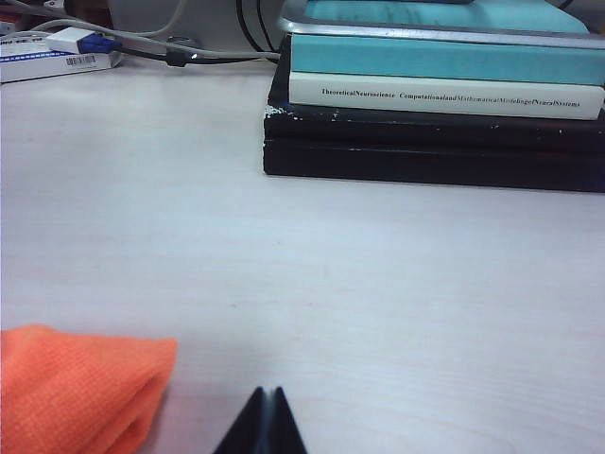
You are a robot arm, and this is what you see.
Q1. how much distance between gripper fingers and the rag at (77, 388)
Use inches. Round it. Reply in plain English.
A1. Estimated at 4 in.

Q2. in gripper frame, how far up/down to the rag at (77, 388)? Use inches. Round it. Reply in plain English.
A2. You'd move 2 in down.

